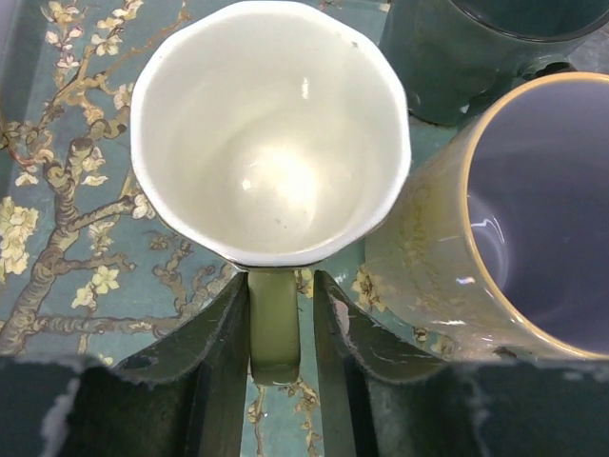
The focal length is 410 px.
Operator: Swinging the camera right or left: which one points it more away from the cream mug near (525, 248)?
1: left
2: right
Robot: 1
Operator: Suppose the cream mug near (525, 248) stays put and the gripper edges right from the camera's view. Does the gap between them shrink?
1: no
2: yes
Robot: 2
Operator: If the camera had to face away from the dark green mug near (466, 48), which way would it rotate, right or left?
1: left
2: right
Robot: 1
